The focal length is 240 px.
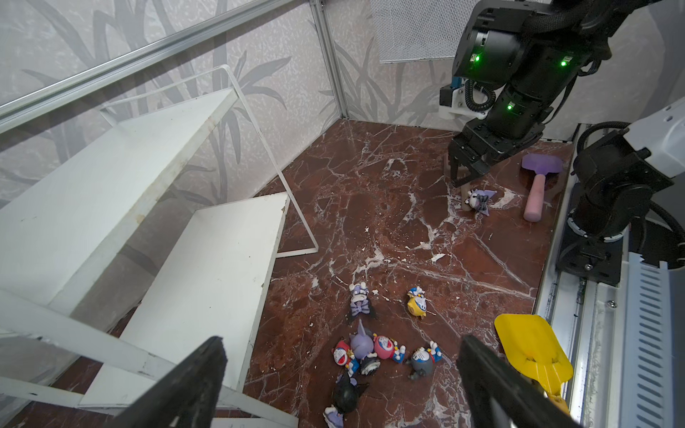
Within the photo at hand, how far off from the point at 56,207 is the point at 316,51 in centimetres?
83.7

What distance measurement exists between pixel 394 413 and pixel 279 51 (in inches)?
34.08

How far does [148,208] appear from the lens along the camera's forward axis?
177 mm

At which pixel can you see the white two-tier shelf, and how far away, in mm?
(111, 177), 213 mm

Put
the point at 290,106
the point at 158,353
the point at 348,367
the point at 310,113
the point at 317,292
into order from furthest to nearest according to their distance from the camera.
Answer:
the point at 310,113 → the point at 290,106 → the point at 317,292 → the point at 348,367 → the point at 158,353

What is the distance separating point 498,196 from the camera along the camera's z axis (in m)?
0.507

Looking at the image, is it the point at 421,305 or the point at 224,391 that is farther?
the point at 421,305

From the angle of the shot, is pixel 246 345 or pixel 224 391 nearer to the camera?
pixel 224 391

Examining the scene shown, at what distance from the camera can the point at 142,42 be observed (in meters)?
0.499

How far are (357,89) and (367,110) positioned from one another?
0.081m

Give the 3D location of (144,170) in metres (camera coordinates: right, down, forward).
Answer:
(-0.166, -0.034, 0.203)

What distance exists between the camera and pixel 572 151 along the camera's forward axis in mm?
537

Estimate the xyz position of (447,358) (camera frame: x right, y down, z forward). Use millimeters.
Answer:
(154, 196, 347)

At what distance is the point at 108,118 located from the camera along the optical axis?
48.6 centimetres

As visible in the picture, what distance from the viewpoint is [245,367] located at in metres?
0.253

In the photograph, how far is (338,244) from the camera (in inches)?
21.12

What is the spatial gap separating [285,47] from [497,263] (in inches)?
31.10

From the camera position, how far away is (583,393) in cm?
28.7
